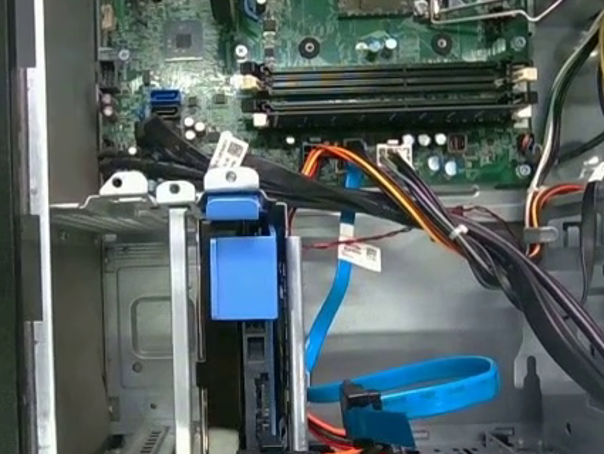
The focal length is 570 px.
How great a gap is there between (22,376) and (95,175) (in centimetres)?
15.4

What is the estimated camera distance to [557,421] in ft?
1.040

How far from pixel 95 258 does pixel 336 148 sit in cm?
14.5

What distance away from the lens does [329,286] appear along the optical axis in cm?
34.0

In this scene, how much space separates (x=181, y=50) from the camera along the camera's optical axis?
32.2cm

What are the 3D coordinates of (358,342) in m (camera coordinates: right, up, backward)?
(0.033, -0.069, -0.340)

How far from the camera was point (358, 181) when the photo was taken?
11.39 inches

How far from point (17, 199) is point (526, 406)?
307mm

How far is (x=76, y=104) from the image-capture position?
10.20 inches

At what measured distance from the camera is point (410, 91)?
0.324 m

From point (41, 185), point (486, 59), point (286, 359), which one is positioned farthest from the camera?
point (486, 59)

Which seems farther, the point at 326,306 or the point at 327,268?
the point at 327,268

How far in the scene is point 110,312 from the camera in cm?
32.0

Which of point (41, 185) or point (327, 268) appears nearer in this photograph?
point (41, 185)

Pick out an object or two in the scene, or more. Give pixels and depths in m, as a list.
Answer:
- disk [243, 285]: 0.177 m
- metal drive cage [181, 367]: 0.177 m

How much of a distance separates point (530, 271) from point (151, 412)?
0.216 metres

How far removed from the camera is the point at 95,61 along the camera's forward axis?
30.7 cm

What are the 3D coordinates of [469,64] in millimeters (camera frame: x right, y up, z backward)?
(92, 90, -331)
